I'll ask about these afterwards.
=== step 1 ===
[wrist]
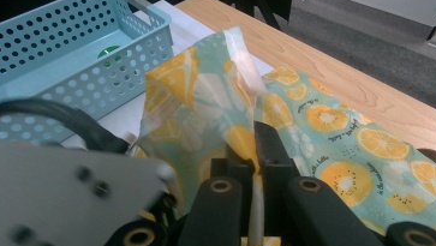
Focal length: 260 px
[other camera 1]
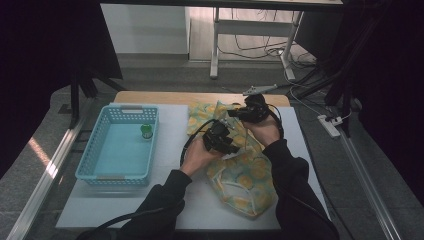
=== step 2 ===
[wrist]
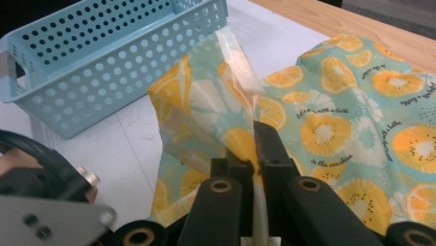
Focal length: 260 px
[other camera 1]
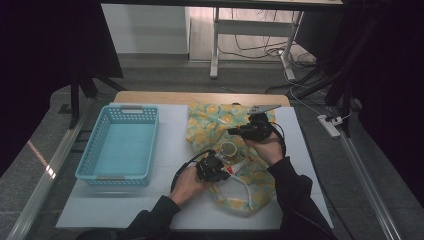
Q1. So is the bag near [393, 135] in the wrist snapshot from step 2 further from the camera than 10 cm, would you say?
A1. Yes.

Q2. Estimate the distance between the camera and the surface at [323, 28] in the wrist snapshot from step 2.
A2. Roughly 41.2 cm.

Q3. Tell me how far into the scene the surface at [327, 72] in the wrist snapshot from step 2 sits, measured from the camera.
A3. Roughly 28.2 cm.

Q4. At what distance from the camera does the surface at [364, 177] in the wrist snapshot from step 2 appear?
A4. Roughly 20.7 cm.

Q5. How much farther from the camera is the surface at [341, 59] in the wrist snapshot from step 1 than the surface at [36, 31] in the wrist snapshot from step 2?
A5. 89.0 cm.

